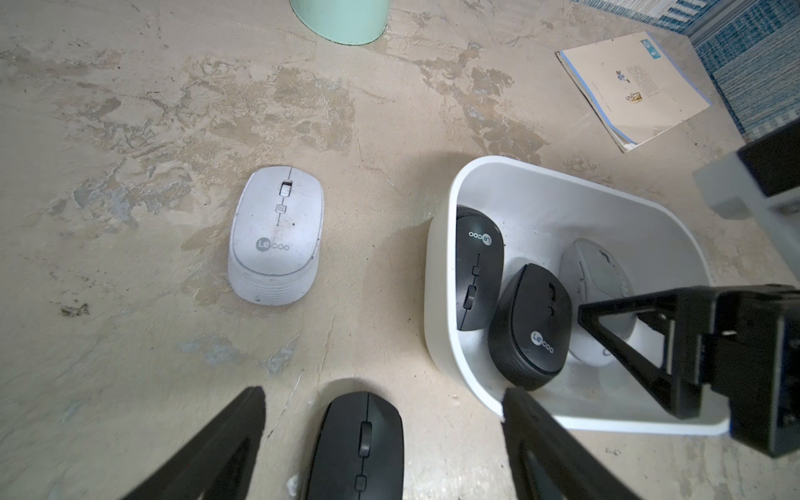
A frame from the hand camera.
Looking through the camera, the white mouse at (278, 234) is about 7.1 inches away.
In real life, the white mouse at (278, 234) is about 3.8 inches long.
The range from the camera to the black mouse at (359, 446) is 6.4 inches.
